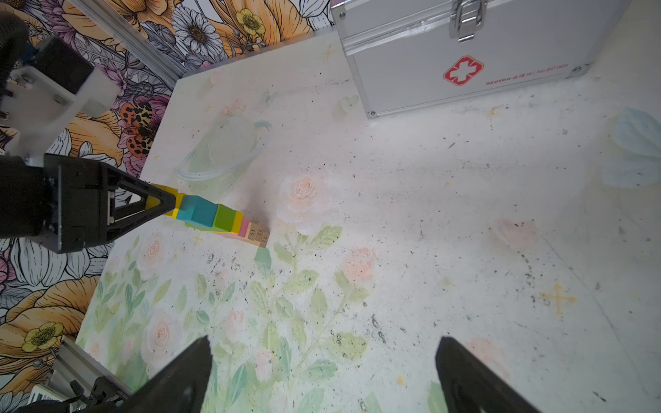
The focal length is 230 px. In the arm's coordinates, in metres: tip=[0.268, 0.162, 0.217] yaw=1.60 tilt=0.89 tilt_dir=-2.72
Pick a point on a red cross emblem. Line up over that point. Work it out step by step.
Red cross emblem: pixel (467, 67)
Where the gripper would land: (398, 320)
Error right in the image ≈ 0.113 m
Error up in the image ≈ 0.260 m
Image right, in the arm's axes = (cos(yaw), sin(yaw)) = (cos(1.60), sin(1.60)) = (-0.029, 1.000)
Image up, in the arm's axes = (-sin(yaw), cos(yaw)) = (-1.000, -0.029)
Move = error right × image right + error up × image up = 0.113 × (-0.029, 1.000) + 0.260 × (-1.000, -0.029) = (-0.263, 0.105) m
Target = tip + move = (0.268, 0.162) + (-0.263, 0.105) = (0.005, 0.267) m
Length of the move = √((-0.263)² + 0.105²) = 0.283 m
Lined up to begin with (within 0.02 m)? 0.283 ≥ 0.02, so no
